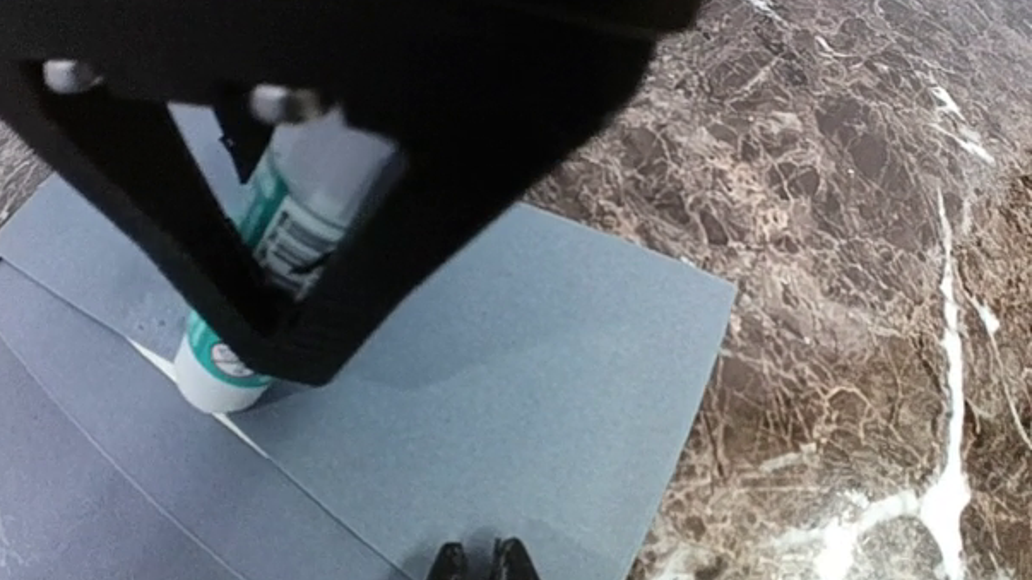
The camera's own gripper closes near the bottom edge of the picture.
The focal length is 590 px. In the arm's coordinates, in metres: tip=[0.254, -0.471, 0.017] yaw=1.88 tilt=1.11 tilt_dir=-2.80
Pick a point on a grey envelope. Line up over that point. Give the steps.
Grey envelope: at (521, 402)
Going straight down, the gripper lands at: (486, 566)
Error right in the picture ≈ 0.007 m
Error up in the picture ≈ 0.032 m
Picture right, in the arm's axes = (cos(yaw), sin(yaw)) = (cos(1.88), sin(1.88)) = (-0.304, 0.953)
Picture up, in the arm's axes = (-sin(yaw), cos(yaw)) = (-0.953, -0.304)
Move = error right × picture right + error up × picture up = 0.007 × (-0.304, 0.953) + 0.032 × (-0.953, -0.304) = (-0.033, -0.003) m
Goal = tip + move = (0.254, -0.471) + (-0.033, -0.003) = (0.221, -0.474) m
Length of the move = √((-0.033)² + (-0.003)²) = 0.033 m
Lined up before the move (within 0.02 m)? 0.033 ≥ 0.02, so no
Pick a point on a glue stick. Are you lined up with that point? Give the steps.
Glue stick: at (315, 175)
Going straight down, the gripper lands at: (486, 566)
Error right in the picture ≈ -0.015 m
Error up in the picture ≈ 0.032 m
Picture right, in the arm's axes = (cos(yaw), sin(yaw)) = (cos(1.88), sin(1.88)) = (-0.304, 0.953)
Picture up, in the arm's axes = (-sin(yaw), cos(yaw)) = (-0.953, -0.304)
Move = error right × picture right + error up × picture up = -0.015 × (-0.304, 0.953) + 0.032 × (-0.953, -0.304) = (-0.026, -0.024) m
Goal = tip + move = (0.254, -0.471) + (-0.026, -0.024) = (0.228, -0.495) m
Length of the move = √((-0.026)² + (-0.024)²) = 0.035 m
Lined up (within 0.02 m)? 0.035 ≥ 0.02, so no
